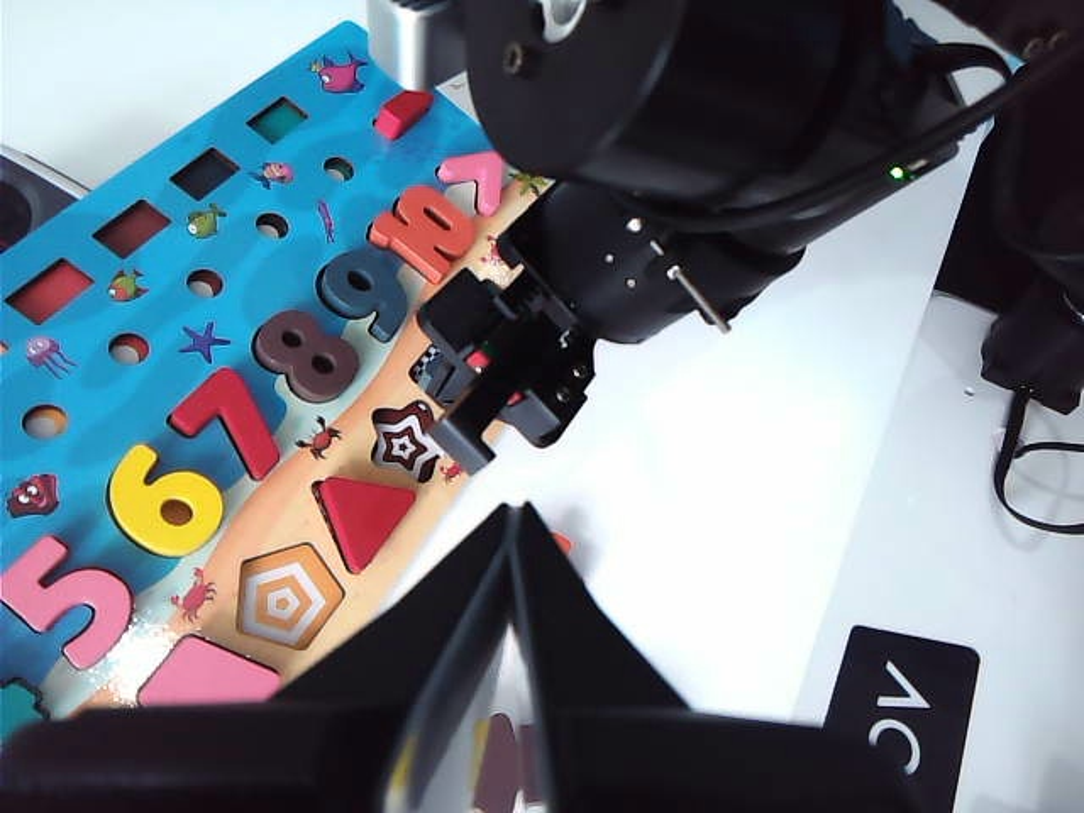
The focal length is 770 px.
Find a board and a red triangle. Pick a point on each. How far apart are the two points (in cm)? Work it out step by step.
Board: pixel (227, 478), depth ≈ 32.3 cm
Red triangle: pixel (363, 512), depth ≈ 33.3 cm
Offset across the image ≈ 5.6 cm
Depth offset = 33.3 - 32.3 = 1.0 cm
Straight-line distance = √(offset across the image² + depth offset²) = √(5.6² + 1.0²) = 5.7 cm
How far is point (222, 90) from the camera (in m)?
0.432
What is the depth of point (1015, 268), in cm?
57.1
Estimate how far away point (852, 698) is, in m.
0.400
